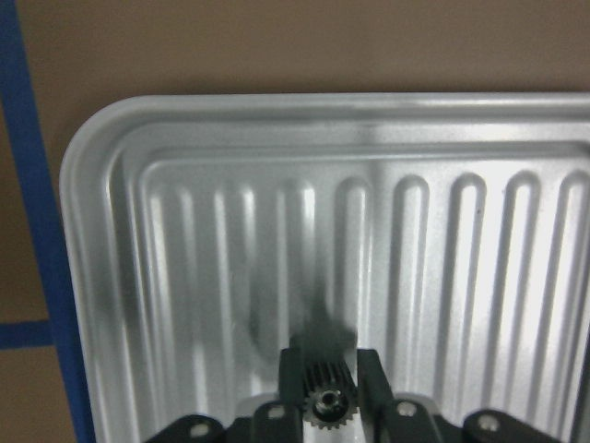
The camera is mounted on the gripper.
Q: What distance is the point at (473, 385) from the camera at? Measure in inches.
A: approximately 7 in
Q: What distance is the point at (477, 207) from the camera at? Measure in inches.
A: approximately 6 in
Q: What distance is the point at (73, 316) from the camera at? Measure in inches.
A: approximately 6 in
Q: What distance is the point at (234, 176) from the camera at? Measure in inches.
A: approximately 6 in
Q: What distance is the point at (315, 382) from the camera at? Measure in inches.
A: approximately 6 in
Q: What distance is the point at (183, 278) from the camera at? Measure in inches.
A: approximately 6 in
